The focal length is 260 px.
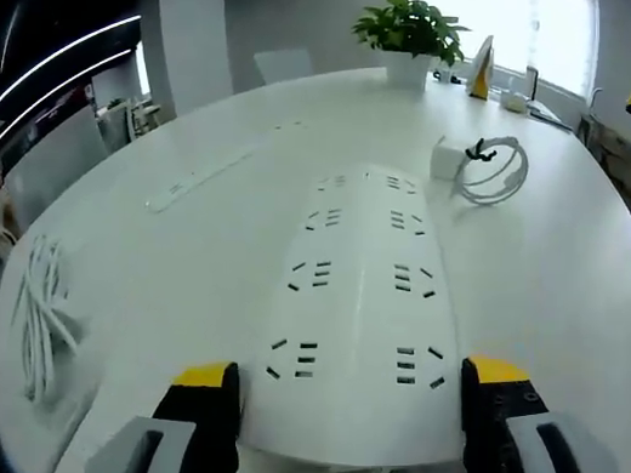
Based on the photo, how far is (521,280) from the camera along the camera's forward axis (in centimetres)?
13.6

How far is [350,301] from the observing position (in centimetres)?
10.4

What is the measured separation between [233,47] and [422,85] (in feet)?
9.365

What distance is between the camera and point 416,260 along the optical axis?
12.2 centimetres

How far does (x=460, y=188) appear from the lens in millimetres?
190

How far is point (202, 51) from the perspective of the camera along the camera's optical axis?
72.86 inches

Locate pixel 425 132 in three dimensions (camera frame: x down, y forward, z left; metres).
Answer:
(-0.163, 0.348, -0.166)

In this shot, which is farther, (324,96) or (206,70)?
(206,70)

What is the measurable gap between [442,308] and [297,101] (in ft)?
1.966

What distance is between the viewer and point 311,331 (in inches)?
3.87

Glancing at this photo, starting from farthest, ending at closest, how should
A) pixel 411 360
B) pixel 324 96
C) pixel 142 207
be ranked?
pixel 324 96
pixel 142 207
pixel 411 360

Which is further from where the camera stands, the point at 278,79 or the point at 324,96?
the point at 278,79

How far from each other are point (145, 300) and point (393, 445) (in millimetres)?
185

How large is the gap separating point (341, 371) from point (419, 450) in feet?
0.138

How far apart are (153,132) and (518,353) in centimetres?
87.4

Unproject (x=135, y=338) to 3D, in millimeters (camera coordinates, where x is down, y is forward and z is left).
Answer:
(68, 135, 127)

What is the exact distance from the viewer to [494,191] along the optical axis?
0.220 m

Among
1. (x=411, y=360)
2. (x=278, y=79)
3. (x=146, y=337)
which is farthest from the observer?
(x=278, y=79)

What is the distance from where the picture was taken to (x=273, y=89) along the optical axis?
797mm

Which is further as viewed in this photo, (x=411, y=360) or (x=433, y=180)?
(x=433, y=180)

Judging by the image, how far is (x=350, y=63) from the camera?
2.103 meters

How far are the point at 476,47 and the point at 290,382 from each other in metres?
2.402

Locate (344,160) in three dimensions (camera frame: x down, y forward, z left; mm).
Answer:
(-87, 284, -31)
